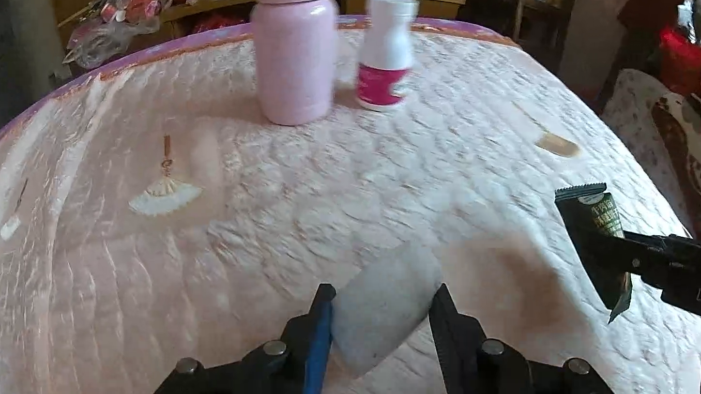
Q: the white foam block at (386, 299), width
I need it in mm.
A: That'd be about 30 mm.
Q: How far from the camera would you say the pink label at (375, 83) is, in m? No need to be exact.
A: Roughly 0.25 m.
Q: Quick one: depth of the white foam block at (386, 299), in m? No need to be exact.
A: Somewhere near 0.11 m.
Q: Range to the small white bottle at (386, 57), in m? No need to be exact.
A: It's 0.23 m away.
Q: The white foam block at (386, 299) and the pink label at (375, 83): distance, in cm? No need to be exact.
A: Roughly 20 cm in a straight line.
